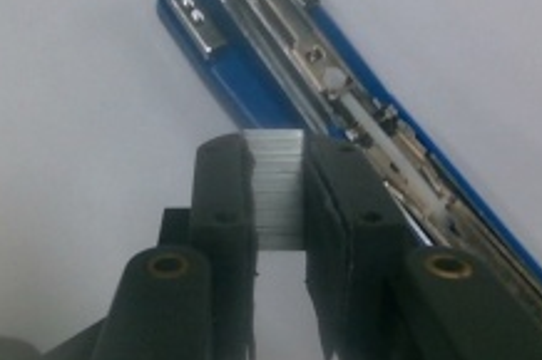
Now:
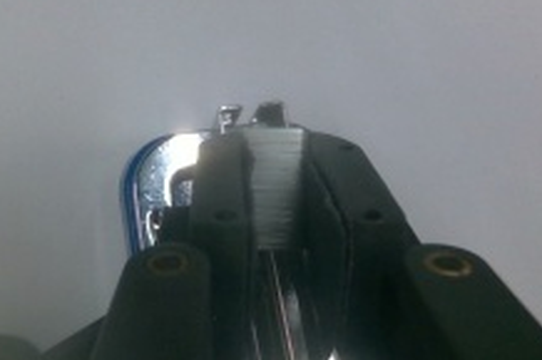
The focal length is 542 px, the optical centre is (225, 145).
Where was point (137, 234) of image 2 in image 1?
[178, 18]
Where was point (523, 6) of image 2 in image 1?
out of view
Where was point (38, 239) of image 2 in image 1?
[122, 55]
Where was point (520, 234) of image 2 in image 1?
out of view
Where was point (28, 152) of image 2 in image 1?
[96, 17]
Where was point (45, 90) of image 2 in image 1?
out of view
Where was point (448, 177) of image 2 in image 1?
out of view
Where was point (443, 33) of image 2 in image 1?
out of view
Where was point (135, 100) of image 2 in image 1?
out of view
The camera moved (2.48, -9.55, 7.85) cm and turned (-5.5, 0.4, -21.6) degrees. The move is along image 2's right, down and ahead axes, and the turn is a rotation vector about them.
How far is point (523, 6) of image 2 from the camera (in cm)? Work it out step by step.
Match in image 1: out of view, so can't triangulate
Depth by eye ~ 18.5 cm
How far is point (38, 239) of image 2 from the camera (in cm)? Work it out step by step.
Match in image 1: (122, 55)
Lens distortion: small
Corrected for the turn = (122, 55) rotated by (5.5, -0.4, 21.6) degrees = (167, -32)
Disparity in y = -32 - 239 = -271 px
Pixels from centre = -32 - 145 = -177 px
Depth = (focal length * move down - pixels from centre * move ahead) / disparity = (542 * (-9.55) - (-177) * 7.85) / (-271) = (-5176.1 - (-1389.45)) / (-271) = -3786.65 / (-271) = 14.0 cm
